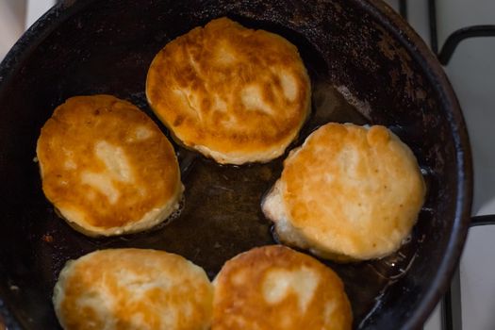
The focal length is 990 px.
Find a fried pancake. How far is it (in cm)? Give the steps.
Pixel: (231, 91)
Endpoints: (148, 71), (308, 112)
Apparent size = sqrt((308 - 148)^2 + (112 - 71)^2) = 165 px
Actual size: about 8.5 cm
Distance = focal length * actual size / apparent size = 990 * 8.5 / 165 = 51.0 cm
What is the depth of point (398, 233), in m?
0.486
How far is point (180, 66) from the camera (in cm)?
51.5
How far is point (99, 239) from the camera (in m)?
0.500
